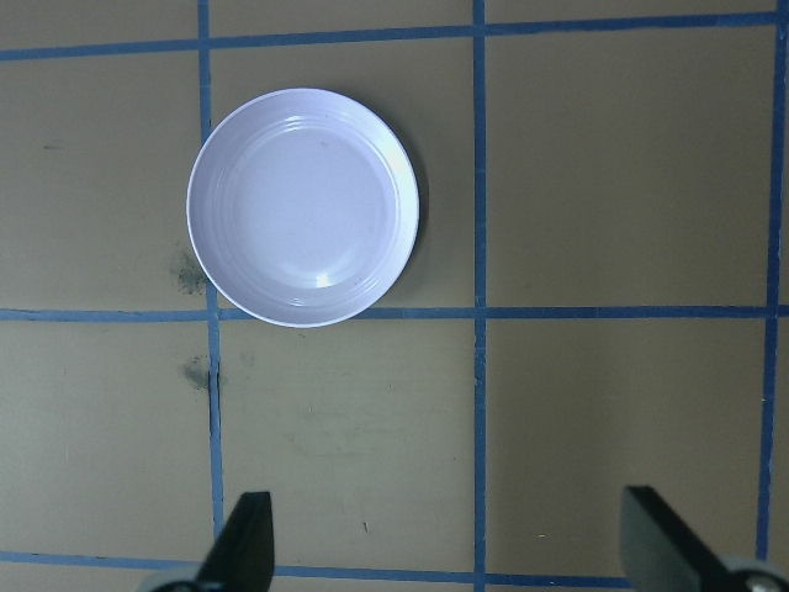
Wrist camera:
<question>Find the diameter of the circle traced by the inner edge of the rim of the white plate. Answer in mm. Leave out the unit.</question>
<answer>190</answer>
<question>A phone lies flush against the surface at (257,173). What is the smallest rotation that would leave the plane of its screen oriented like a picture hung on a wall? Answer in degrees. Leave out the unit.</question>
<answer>85</answer>
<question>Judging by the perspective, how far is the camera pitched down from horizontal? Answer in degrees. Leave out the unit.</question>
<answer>83</answer>
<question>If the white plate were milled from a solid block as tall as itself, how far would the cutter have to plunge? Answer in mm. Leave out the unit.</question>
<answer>22</answer>
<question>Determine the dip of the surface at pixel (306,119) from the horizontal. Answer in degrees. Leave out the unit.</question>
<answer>28</answer>
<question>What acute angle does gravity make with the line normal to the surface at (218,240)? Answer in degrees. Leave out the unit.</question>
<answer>36</answer>
